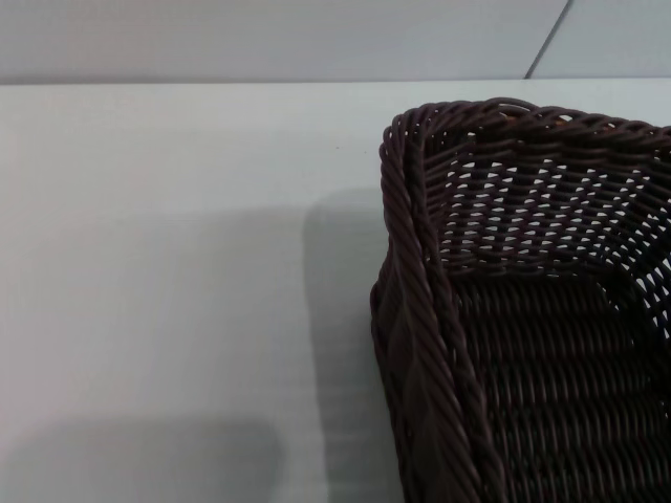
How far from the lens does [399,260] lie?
0.218 meters

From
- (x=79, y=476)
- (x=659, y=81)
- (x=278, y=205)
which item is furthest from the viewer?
(x=659, y=81)

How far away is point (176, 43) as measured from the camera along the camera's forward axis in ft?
1.231

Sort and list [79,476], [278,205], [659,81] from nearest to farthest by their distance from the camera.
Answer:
[79,476]
[278,205]
[659,81]

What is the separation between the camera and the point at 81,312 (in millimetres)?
292

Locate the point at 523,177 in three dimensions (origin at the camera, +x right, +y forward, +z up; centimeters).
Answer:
(9.1, 29.8, 3.6)

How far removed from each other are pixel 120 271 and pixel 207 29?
0.511ft

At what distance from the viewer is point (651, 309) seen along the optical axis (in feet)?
1.113

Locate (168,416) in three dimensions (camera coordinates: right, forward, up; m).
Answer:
(-0.067, 0.270, -0.068)

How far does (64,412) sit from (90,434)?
0.015 meters

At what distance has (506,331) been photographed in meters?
0.325

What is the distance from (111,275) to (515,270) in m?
0.208

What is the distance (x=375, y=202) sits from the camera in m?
0.374

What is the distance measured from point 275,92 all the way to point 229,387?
211 millimetres

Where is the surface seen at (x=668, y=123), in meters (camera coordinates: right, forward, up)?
(0.258, 0.489, 0.100)

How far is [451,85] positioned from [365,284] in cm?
20.0

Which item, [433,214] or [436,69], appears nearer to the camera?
[433,214]

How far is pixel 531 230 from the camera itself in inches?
12.86

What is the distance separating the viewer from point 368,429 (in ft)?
0.935

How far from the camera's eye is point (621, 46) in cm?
48.5

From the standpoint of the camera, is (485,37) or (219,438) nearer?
(219,438)

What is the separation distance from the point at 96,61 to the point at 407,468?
281mm

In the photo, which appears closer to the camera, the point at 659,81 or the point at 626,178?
the point at 626,178
